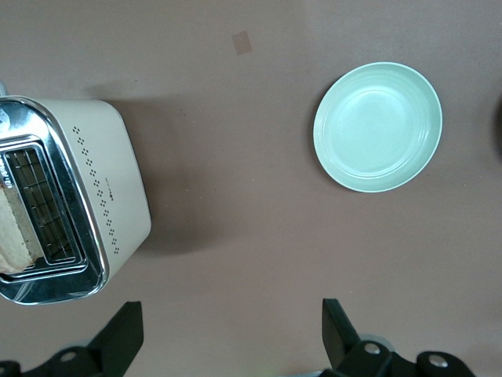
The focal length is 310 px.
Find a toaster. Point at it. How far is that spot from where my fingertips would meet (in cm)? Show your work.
Where the fingertips would meet: pixel (234, 306), depth ≈ 16.4 cm
Toaster: pixel (75, 214), depth ≈ 34.8 cm
Ahead = object depth - fingertip depth = 34.8 - 16.4 = 18.4 cm
Right of the fingertips ≈ -19.5 cm
Down from the fingertips ≈ -3.7 cm
Total distance = √(ahead² + right² + down²) = √(18.4² + (-19.5)² + (-3.7)²) = 27.1 cm
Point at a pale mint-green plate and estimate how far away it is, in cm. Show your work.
Position in the image: (379, 121)
Edges: (378, 62), (378, 192)
Apparent size = 192 - 62 = 130 px
Real size ≈ 20.1 cm
Distance from the camera = focal length × real size / apparent size = 310 × 20.1 / 130 = 47.9 cm
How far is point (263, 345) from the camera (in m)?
0.611
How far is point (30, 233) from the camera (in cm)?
35.5
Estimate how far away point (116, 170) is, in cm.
42.2
